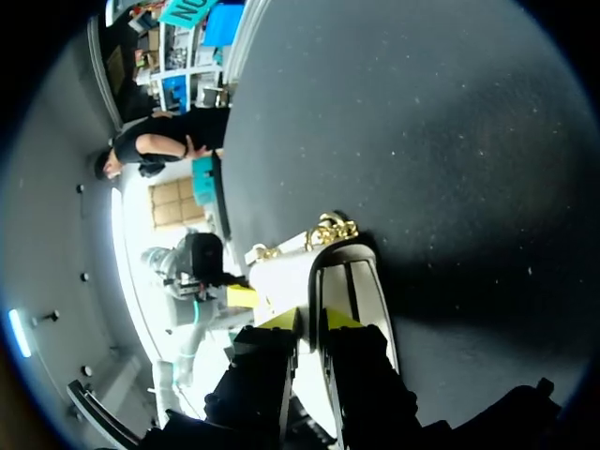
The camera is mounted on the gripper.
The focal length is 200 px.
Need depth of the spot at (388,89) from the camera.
About 3.1 inches
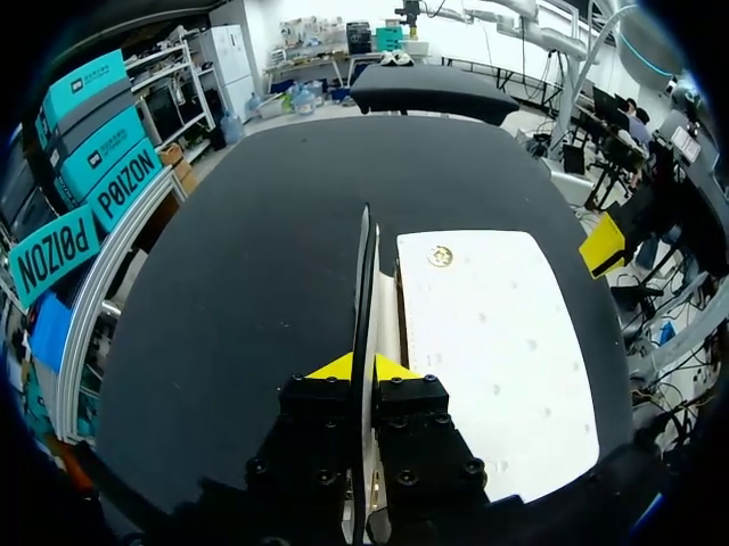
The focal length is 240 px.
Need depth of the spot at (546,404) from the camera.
About 3.8 inches
